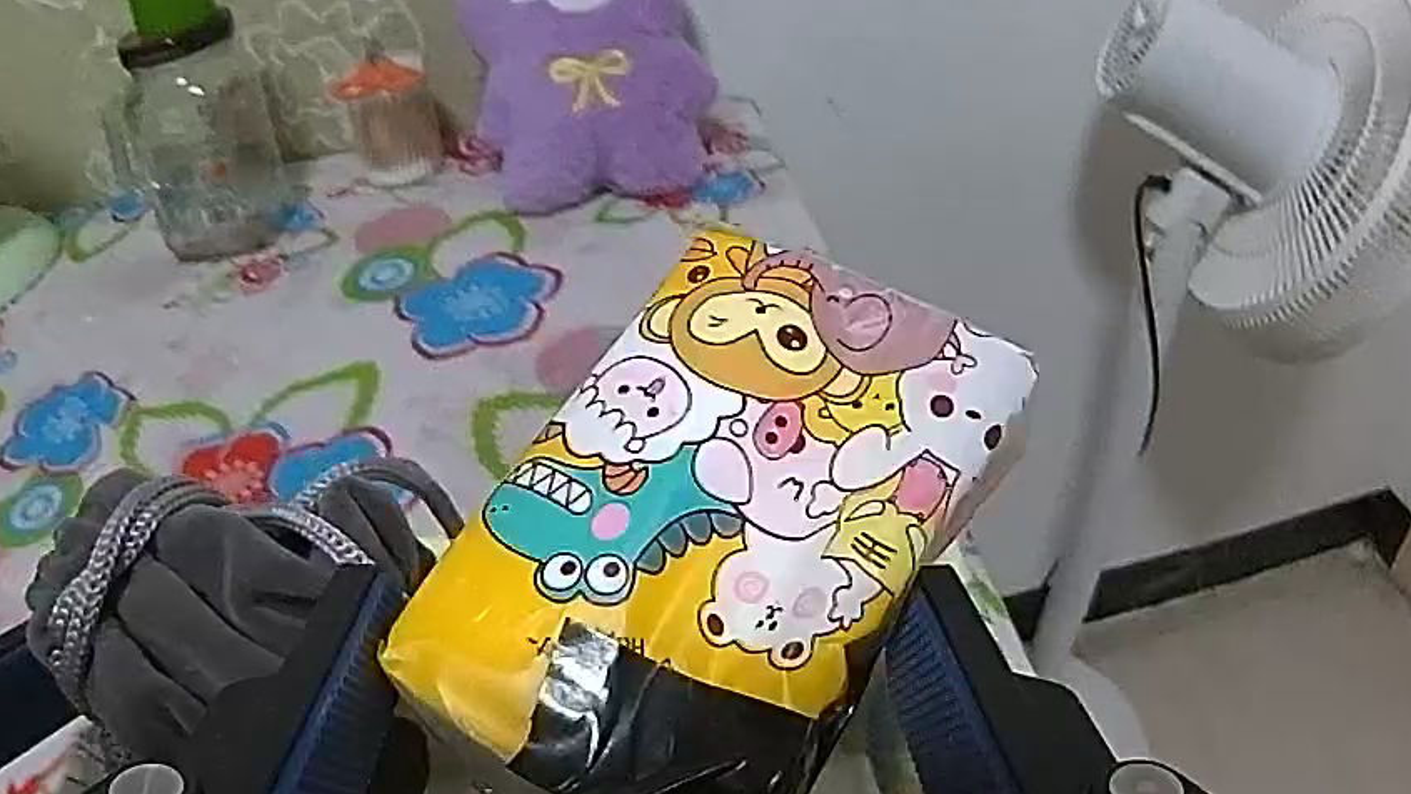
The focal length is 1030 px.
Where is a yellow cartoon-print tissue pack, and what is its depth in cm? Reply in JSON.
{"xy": [656, 624], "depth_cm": 10.4}
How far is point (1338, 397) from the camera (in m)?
0.971
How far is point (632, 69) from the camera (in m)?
0.560
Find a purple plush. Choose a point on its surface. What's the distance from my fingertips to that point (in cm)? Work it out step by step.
Where the fingertips would meet: pixel (652, 610), depth ≈ 12.9 cm
Purple plush: pixel (572, 14), depth ≈ 55.7 cm
Forward = object depth - fingertip depth = 55.7 - 12.9 = 42.8 cm
Right of the fingertips ≈ -4.1 cm
Down from the fingertips ≈ -21.1 cm
Total distance = sqrt(forward^2 + right^2 + down^2) = sqrt(42.8^2 + (-4.1)^2 + (-21.1)^2) = 47.9 cm
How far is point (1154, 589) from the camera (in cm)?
111.2
